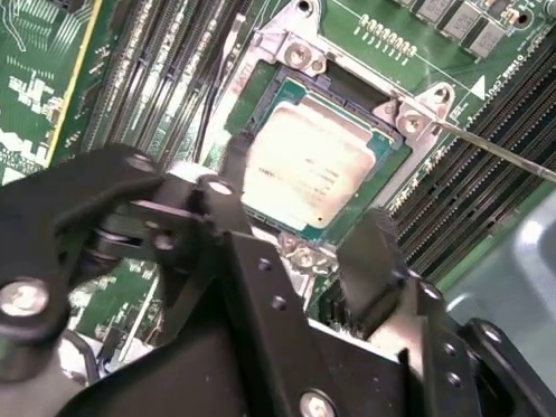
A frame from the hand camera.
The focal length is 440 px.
Q: Is the thin metal lever at pixel (525, 163) nearer than 5.1 centimetres to the camera or not? True or false?
A: false
Q: The thin metal lever at pixel (525, 163) is how far from the spot at pixel (540, 320)? Spell it out.
A: seven centimetres
Q: What distance is the spot at pixel (166, 267) from the camera at? Spell it out.
A: eleven centimetres
Q: The spot at pixel (369, 312) is how far from the camera? Spell it out.
A: thirteen centimetres
Q: Going by depth from the camera, is the spot at pixel (357, 305) the nearer one relative to the spot at pixel (354, 132)? True or false?
A: true
Q: Check: the spot at pixel (540, 320) nearer than 10 centimetres to camera? True or false?
A: false
